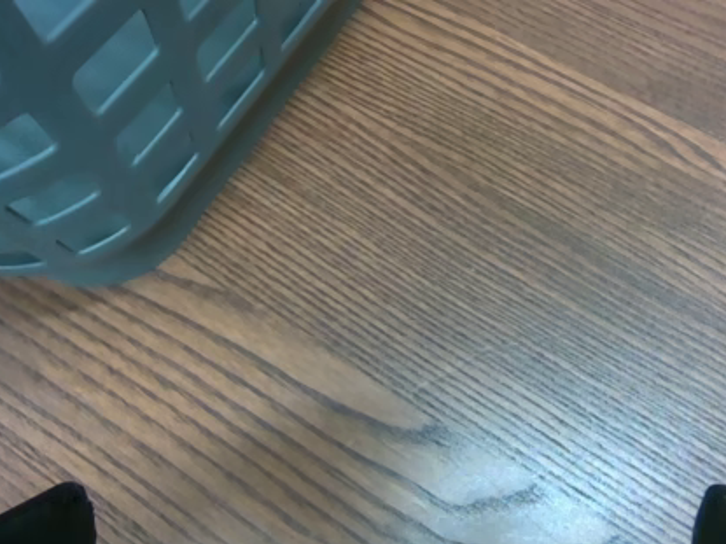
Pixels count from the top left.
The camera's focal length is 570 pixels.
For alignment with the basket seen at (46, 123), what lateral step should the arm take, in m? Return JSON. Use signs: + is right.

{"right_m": -0.069}

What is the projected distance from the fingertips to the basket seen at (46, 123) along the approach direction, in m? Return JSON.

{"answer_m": 0.050}

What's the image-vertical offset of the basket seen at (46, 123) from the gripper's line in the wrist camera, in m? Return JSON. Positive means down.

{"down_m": -0.057}

